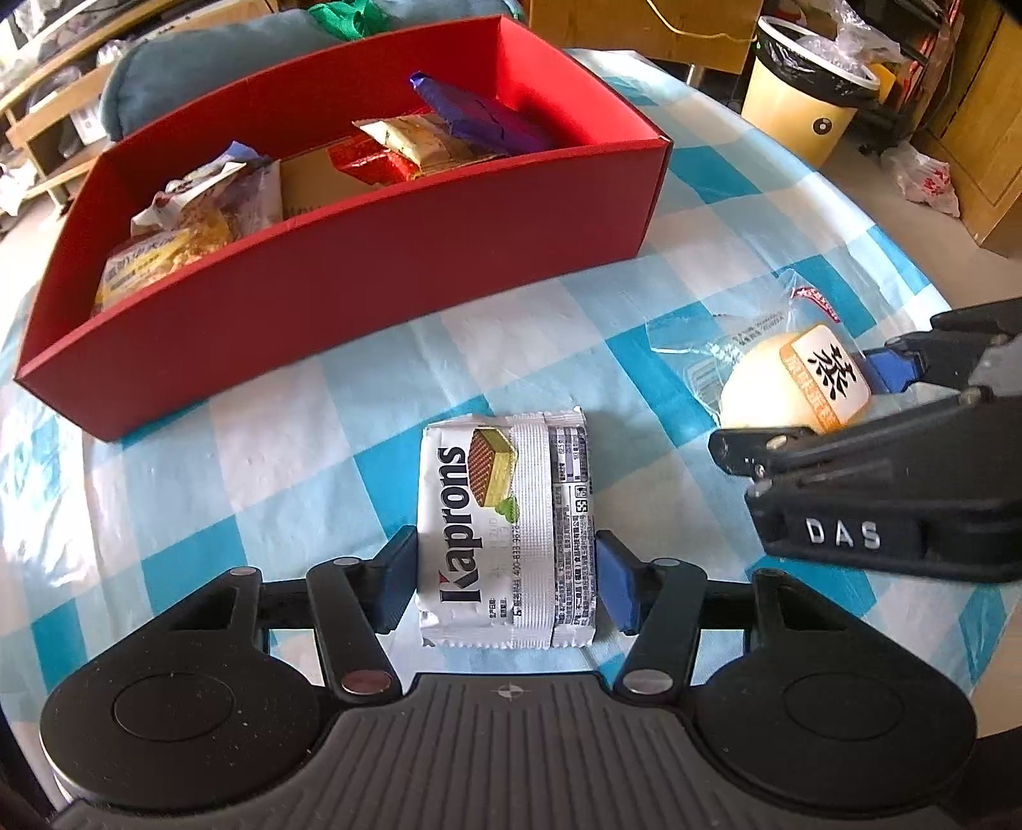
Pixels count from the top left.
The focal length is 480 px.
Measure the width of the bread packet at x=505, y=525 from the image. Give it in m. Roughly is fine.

0.05

